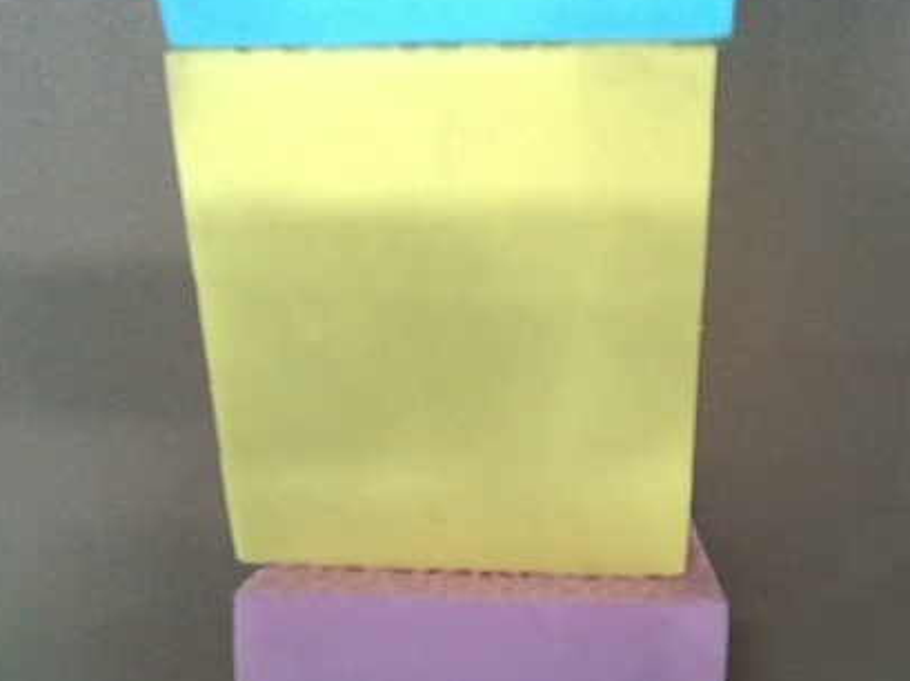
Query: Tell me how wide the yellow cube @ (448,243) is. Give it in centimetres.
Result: 5.7 cm
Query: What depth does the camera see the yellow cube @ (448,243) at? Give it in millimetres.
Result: 97 mm
